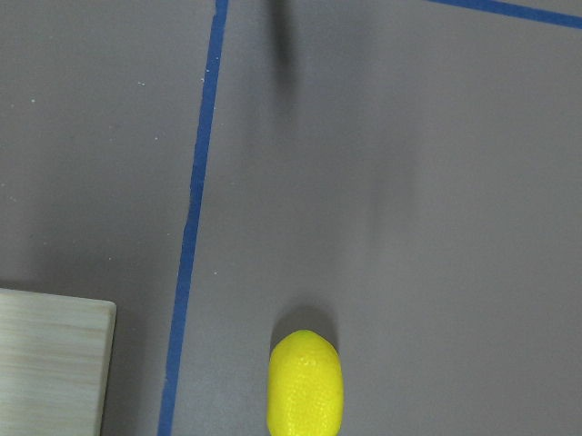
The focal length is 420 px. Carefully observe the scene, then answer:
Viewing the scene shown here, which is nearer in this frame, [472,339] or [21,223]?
[21,223]

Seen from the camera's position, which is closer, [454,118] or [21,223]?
[21,223]

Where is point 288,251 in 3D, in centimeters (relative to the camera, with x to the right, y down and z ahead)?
(-0.3, 2.6, 31.8)

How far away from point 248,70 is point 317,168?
91 millimetres

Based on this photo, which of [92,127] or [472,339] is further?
[472,339]

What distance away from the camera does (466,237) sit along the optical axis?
1.080 ft

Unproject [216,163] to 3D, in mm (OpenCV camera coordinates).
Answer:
(-56, -39, 315)

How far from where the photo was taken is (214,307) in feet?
1.026

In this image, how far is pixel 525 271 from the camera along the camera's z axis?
33.3 cm

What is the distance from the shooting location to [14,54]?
30.3 cm

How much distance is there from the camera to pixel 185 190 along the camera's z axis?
0.312 metres

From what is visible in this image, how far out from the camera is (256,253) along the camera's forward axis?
31.6 centimetres

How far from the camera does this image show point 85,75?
0.307 metres

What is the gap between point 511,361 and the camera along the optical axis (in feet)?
1.084

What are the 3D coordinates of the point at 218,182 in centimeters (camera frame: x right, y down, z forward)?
(-5.5, -2.6, 31.4)

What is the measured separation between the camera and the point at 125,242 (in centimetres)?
30.8

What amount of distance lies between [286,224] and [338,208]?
0.137 feet

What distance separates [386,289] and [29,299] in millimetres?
257

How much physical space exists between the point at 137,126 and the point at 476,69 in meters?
0.265

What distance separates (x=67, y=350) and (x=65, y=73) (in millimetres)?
199

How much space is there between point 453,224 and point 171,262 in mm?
218
